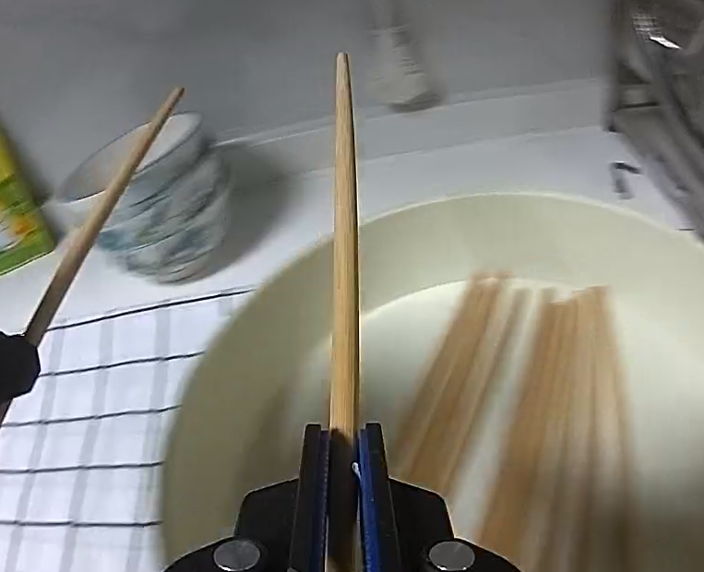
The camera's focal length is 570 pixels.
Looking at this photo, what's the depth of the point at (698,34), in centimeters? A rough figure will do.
About 30 cm
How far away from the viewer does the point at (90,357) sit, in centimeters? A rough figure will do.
About 38 cm
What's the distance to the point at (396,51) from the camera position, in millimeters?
About 418 mm
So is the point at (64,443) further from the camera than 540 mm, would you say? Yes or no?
No
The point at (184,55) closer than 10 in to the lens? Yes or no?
No
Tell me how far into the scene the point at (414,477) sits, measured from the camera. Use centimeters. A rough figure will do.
About 26 cm
